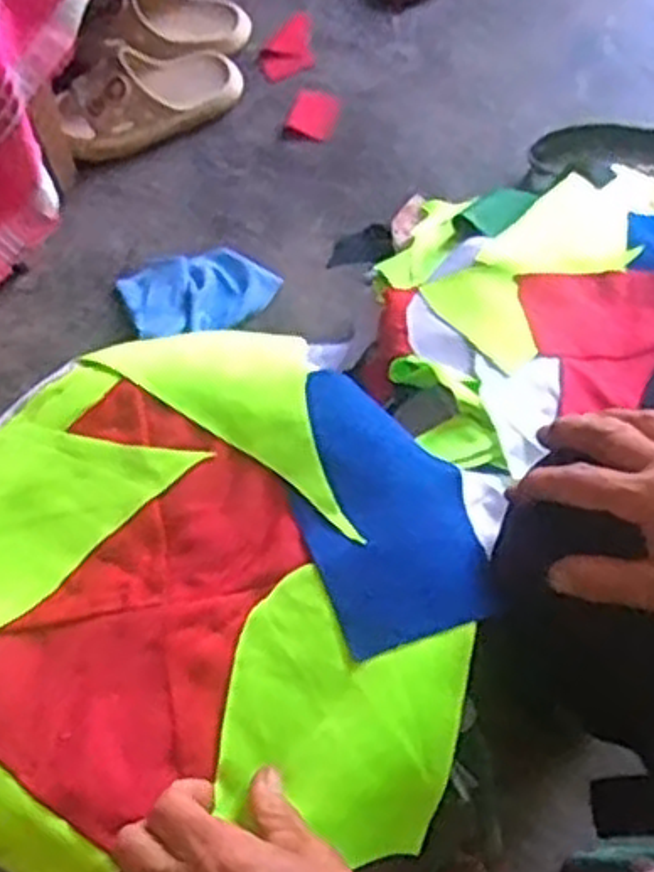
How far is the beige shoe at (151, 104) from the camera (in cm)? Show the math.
Opposite edges: (65, 136), (234, 62)
True span across the line of sight ≈ 19.8 cm
Span in pixels = sqrt((234 - 65)^2 + (136 - 62)^2) = 184 px
Focal length ≈ 1010 px
Distance = focal length * true span / span in pixels = 1010 * 19.8 / 184 = 108.7 cm
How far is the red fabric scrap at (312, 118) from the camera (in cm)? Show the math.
Opposite edges: (321, 90), (305, 140)
True span across the line of sight ≈ 5.8 cm
Span in pixels = sqrt((321 - 305)^2 + (140 - 90)^2) = 52 px
Distance = focal length * true span / span in pixels = 1010 * 5.8 / 52 = 112.7 cm
